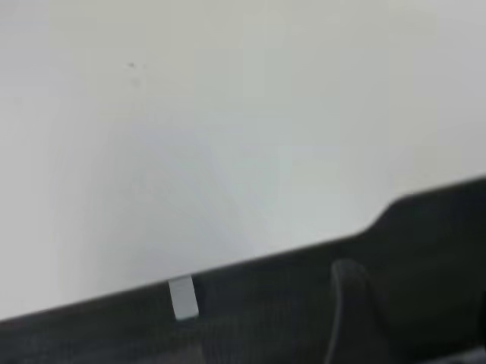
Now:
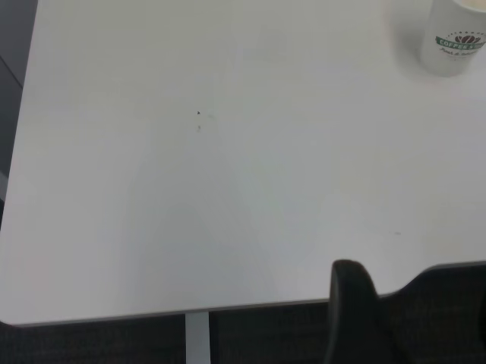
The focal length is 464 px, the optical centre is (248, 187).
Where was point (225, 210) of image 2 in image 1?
[182, 172]
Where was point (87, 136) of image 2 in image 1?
[17, 110]
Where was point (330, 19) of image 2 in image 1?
out of view
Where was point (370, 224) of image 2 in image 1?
[333, 165]
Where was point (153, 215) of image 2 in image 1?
[105, 188]
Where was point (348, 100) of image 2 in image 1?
[296, 32]
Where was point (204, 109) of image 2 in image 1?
[142, 62]
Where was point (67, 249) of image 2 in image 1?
[20, 238]
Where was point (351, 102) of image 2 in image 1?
[299, 35]
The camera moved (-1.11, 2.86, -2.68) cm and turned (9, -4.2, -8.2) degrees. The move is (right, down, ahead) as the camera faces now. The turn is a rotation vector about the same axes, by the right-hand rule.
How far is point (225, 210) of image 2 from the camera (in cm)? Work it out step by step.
Same point in image 1: (182, 172)
Lens distortion: small
With the camera's turn undone = (182, 172) rotated by (-9, 4.2, 8.2) degrees = (214, 238)
Parallax in y = 238 - 210 = 28 px
Pixels from centre = 238 - 187 = 51 px
Depth = (focal length * move down - pixels from centre * move ahead) / parallax = (464 * 2.86 - 51 * (-2.68)) / 28 = (1327.04 - (-136.68)) / 28 = 1463.72 / 28 = 52.3 cm
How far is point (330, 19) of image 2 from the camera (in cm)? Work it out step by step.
Same point in image 1: out of view, so can't triangulate
Depth ≈ 65.0 cm
